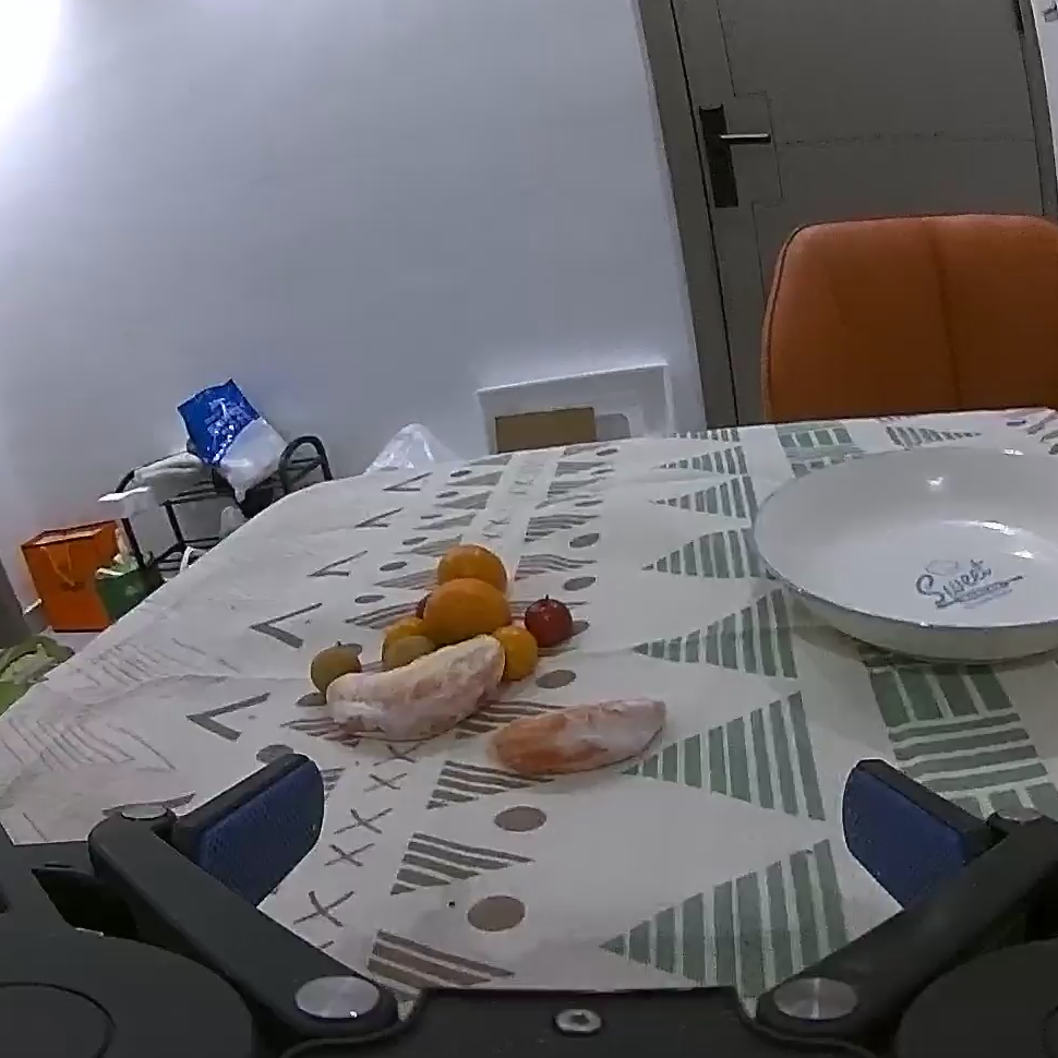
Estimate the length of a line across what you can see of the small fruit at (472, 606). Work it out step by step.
Real span: about 4.2 cm
Endpoints: (423, 619), (505, 598)
Apparent span = sqrt((505 - 423)^2 + (619 - 598)^2) = 85 px
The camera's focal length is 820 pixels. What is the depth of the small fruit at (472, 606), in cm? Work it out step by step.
Distance from the camera = focal length * real span / apparent span = 820 * 4.2 / 85 = 40.5 cm
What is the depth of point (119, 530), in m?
2.187
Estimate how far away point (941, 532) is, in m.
0.418
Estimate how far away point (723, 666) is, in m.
0.356
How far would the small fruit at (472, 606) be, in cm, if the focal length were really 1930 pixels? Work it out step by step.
Distance from the camera = focal length * real span / apparent span = 1930 * 4.2 / 85 = 95.4 cm
